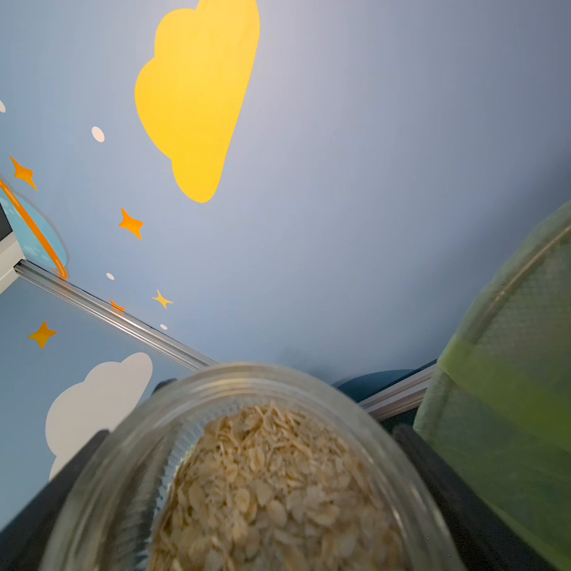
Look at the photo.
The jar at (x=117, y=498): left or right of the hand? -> Left.
